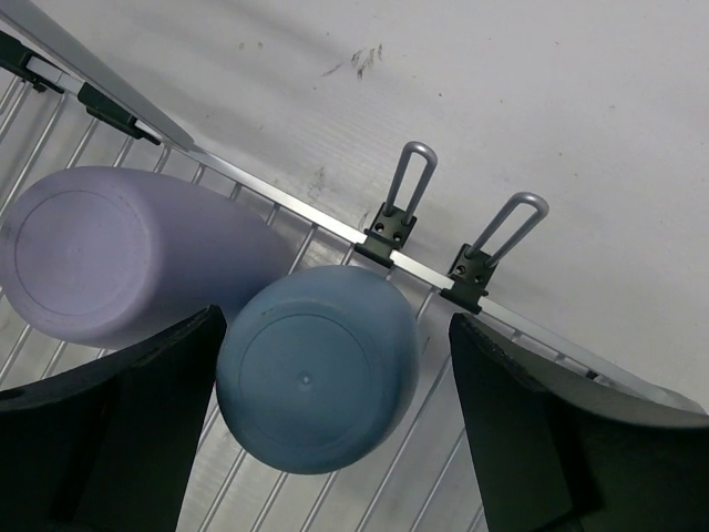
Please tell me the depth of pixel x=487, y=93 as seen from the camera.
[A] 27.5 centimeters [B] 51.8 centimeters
A
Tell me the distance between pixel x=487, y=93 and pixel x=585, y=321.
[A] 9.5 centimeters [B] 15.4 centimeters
B
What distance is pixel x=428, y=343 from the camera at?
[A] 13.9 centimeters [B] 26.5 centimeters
B
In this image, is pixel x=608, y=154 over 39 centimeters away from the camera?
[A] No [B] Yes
A
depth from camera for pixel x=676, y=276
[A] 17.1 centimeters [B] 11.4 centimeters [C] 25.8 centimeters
C
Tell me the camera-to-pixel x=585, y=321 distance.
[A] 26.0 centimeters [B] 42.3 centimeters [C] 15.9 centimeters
A
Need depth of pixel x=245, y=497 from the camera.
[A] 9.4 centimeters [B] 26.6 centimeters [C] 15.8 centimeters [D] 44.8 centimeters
B
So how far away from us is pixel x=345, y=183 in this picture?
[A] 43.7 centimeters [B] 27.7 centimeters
B
